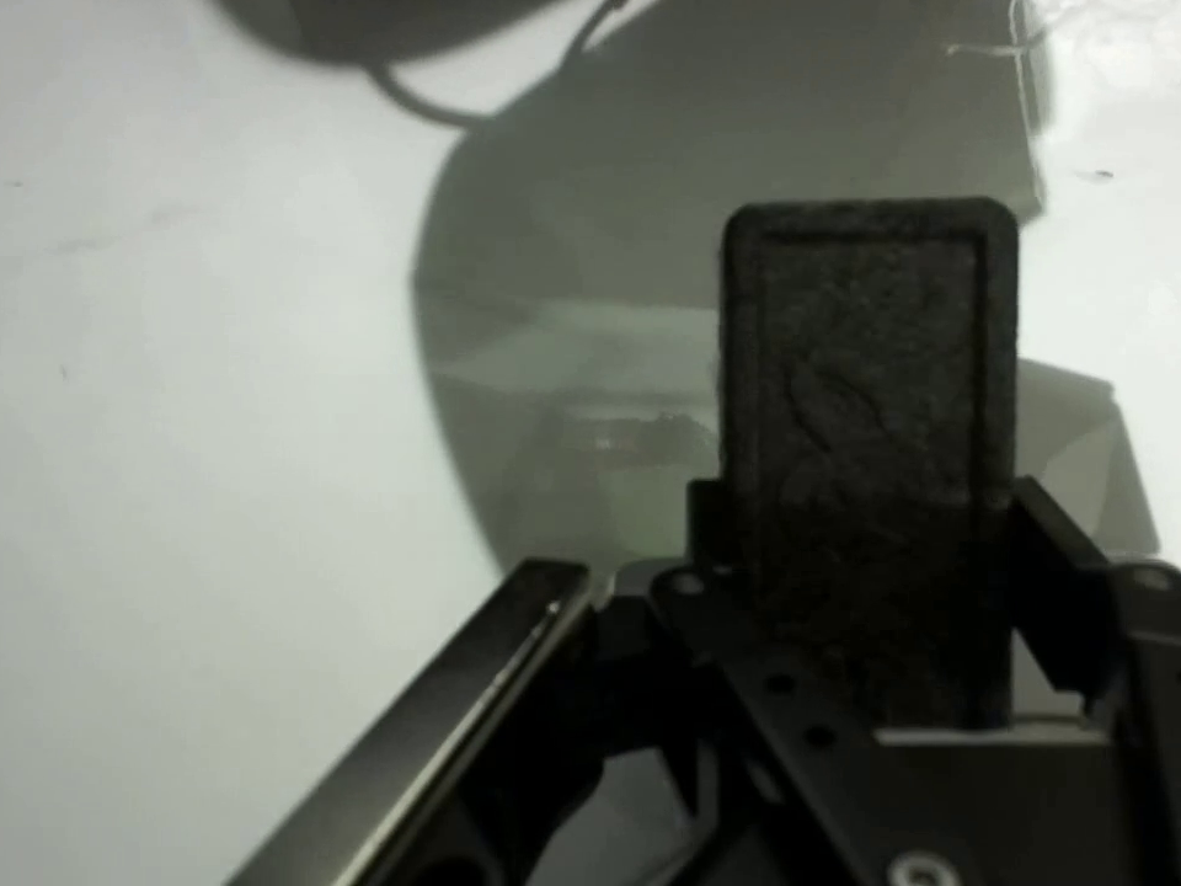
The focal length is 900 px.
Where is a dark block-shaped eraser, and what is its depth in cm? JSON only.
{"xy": [871, 345], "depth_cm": 15.8}
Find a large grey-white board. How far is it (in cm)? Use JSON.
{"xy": [171, 491], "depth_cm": 27.6}
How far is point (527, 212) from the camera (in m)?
0.323
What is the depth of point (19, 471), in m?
0.280
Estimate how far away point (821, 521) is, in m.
0.156
